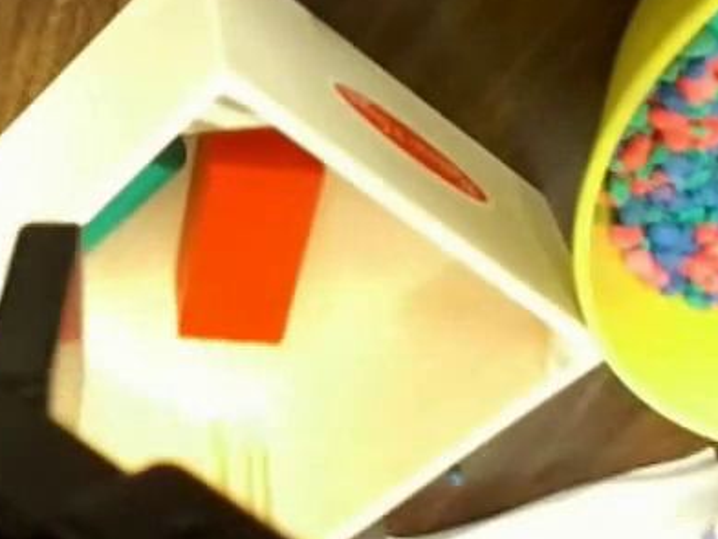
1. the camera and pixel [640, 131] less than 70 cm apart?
Yes.
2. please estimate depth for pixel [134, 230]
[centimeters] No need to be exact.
37 cm.
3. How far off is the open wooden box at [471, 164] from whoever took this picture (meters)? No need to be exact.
0.35 m.
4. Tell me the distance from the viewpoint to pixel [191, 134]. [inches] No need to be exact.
14 in.
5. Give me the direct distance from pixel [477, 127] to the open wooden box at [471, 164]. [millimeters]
18 mm.
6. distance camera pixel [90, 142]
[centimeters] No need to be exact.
30 cm.
